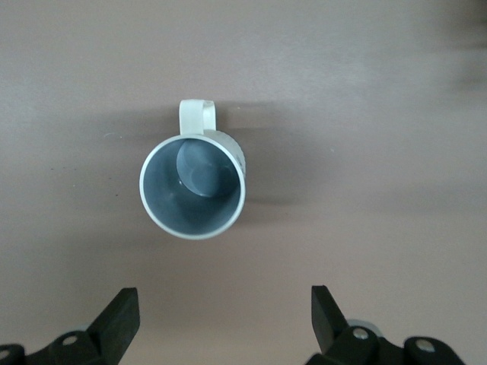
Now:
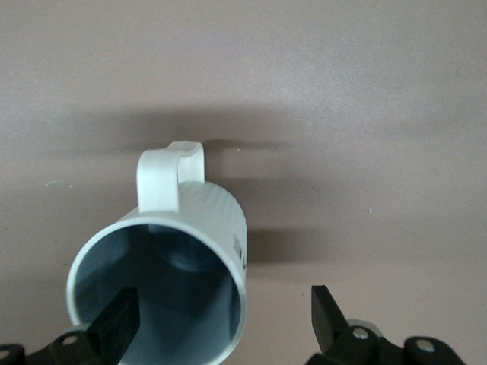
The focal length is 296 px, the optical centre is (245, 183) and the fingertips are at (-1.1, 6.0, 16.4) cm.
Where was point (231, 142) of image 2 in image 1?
[233, 103]
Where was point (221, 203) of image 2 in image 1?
[229, 139]
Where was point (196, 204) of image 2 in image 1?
[213, 135]
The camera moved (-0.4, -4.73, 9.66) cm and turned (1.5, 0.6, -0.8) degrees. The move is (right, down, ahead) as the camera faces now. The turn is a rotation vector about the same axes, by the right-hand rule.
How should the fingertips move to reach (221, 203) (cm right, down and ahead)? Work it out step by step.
Same point in image 1: (229, 139)
Lens distortion: small
Without the rotation = (229, 139) rotated by (-1.5, -0.6, 0.8) degrees = (227, 147)
Parallax in y = 147 − 203 = -56 px
Pixels from centre = 147 − 183 = -36 px
Depth = (focal length × move down − pixels from centre × move ahead) ÷ parallax = (296 × (-4.73) − (-36) × 9.66) ÷ (-56) = (-1400.08 − (-347.76)) ÷ (-56) = -1052.32 ÷ (-56) = 18.8 cm
Right of the camera = (x − centre x) × depth ÷ focal length = (221 − 245) × 18.8 ÷ 296 = -1.5 cm
Down from the camera = (y − centre y) × depth ÷ focal length = (203 − 183) × 18.8 ÷ 296 = 1.3 cm
Offset = (right, down, depth) − fingertips = (-1.5, 1.3, 18.8) − (-1.1, 6.0, 16.4) = (-0.4, -4.7, 2.4) cm
If I closed now, would that point be between the fingertips? no
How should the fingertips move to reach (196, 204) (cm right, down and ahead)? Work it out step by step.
Same point in image 1: (213, 135)
Lens distortion: small
Without the rotation = (213, 135) rotated by (-1.5, -0.6, 0.8) degrees = (211, 142)
Parallax in y = 142 − 204 = -62 px
Pixels from centre = 142 − 183 = -41 px
Depth = (focal length × move down − pixels from centre × move ahead) ÷ parallax = (296 × (-4.73) − (-41) × 9.66) ÷ (-62) = (-1400.08 − (-396.06)) ÷ (-62) = -1004.02 ÷ (-62) = 16.2 cm
Right of the camera = (x − centre x) × depth ÷ focal length = (196 − 245) × 16.2 ÷ 296 = -2.7 cm
Down from the camera = (y − centre y) × depth ÷ focal length = (204 − 183) × 16.2 ÷ 296 = 1.1 cm
Offset = (right, down, depth) − fingertips = (-2.7, 1.1, 16.2) − (-1.1, 6.0, 16.4) = (-1.6, -4.9, -0.2) cm
If I closed now, would that point be between the fingertips? no
